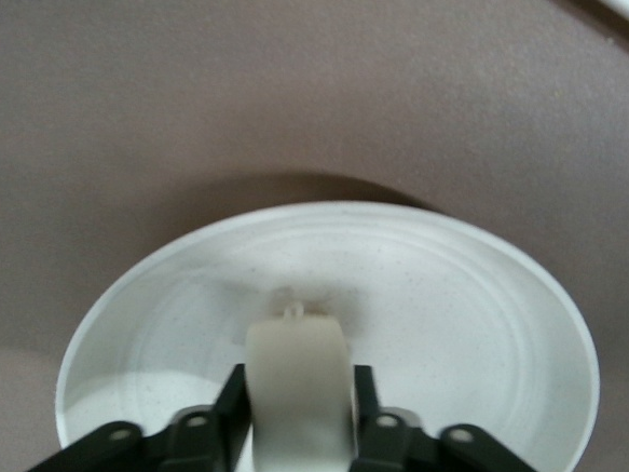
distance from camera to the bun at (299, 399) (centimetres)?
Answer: ~13 cm.
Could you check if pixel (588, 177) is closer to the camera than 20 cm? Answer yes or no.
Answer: Yes.
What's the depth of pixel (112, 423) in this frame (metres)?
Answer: ~0.12 m.
